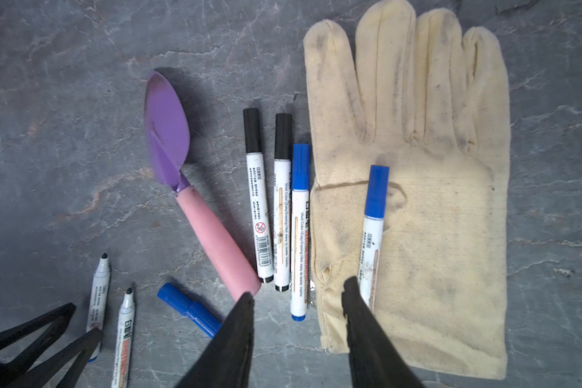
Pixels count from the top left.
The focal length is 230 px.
If the arm picks up objects in order from the right of the image to the left, which does it grab first, the pink handle or the blue cap @ (x=377, y=184)?
Answer: the blue cap
If the pink handle and the blue cap @ (x=377, y=184) were both pushed rightward across the camera's view, which of the pink handle or the blue cap @ (x=377, y=184) would be in the lead?
Answer: the blue cap
If a printer prints this photo starting from its bottom edge, which of the blue cap @ (x=377, y=184) or the pink handle gets printed first?
Answer: the pink handle
Which side of the photo, bottom or top, should a crop start from so that the blue cap @ (x=377, y=184) disappears before the pink handle?
Answer: top
